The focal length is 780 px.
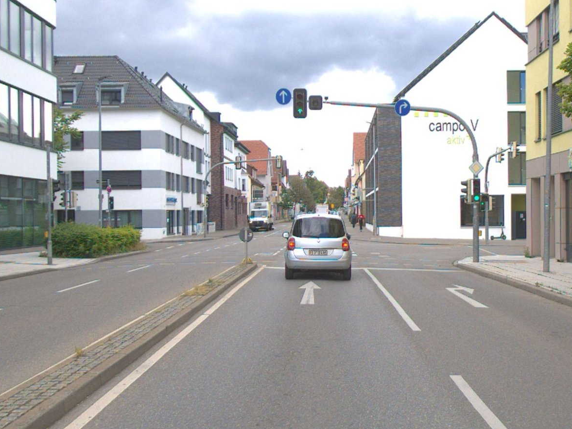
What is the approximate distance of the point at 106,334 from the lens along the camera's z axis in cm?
1033

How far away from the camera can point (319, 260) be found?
18.5m

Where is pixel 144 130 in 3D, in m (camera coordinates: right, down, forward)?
(-10.34, -5.83, 58.31)

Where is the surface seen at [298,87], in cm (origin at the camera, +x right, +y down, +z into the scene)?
(46, -445, 2889)

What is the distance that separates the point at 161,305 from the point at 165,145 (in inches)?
1846

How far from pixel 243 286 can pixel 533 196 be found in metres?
19.6

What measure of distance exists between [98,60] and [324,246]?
4811 cm

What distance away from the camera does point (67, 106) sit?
5782 cm

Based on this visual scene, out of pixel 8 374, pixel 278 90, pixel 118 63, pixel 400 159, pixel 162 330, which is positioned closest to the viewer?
pixel 8 374

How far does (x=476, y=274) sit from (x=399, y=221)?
121ft

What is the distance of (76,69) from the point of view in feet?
204

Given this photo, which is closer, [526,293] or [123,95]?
[526,293]

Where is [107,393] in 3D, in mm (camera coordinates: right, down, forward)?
(-1508, 1448, 6780)

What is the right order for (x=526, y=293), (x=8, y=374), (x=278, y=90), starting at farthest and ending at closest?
(x=278, y=90)
(x=526, y=293)
(x=8, y=374)

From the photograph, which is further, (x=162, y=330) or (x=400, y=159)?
(x=400, y=159)

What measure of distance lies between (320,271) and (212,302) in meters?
6.13

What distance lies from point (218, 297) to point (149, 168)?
44.7 metres

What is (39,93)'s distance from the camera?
38.1 metres

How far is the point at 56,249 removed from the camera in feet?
107

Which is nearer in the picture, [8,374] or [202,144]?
[8,374]

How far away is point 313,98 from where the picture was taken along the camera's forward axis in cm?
2895

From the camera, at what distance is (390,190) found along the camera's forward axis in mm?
58373

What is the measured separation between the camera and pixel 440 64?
57.9 metres
